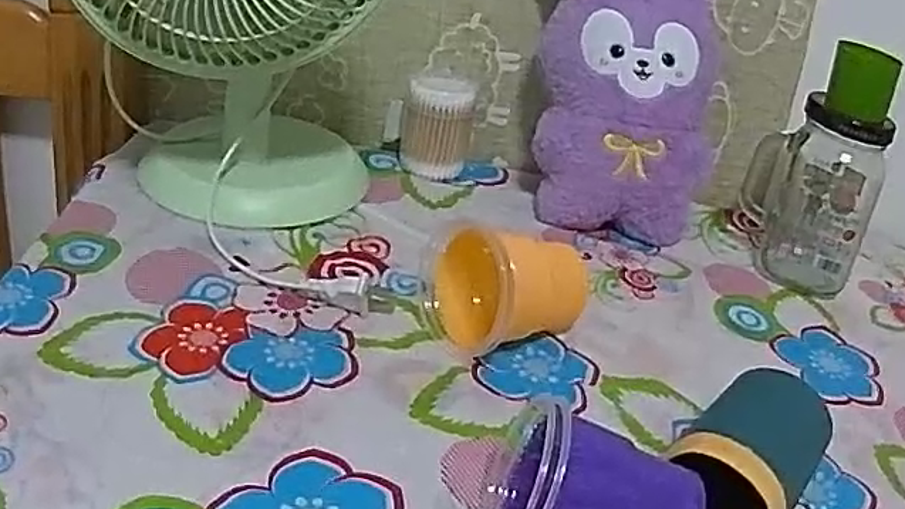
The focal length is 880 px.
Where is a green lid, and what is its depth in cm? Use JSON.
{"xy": [864, 81], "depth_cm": 52.0}
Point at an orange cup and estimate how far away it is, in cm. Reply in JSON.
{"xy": [510, 283], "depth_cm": 45.6}
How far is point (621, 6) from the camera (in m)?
0.602
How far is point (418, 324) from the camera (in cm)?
51.7
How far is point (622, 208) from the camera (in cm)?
62.4
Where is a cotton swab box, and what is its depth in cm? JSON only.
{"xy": [442, 127], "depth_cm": 67.8}
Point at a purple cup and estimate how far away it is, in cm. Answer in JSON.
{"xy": [588, 496], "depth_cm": 32.1}
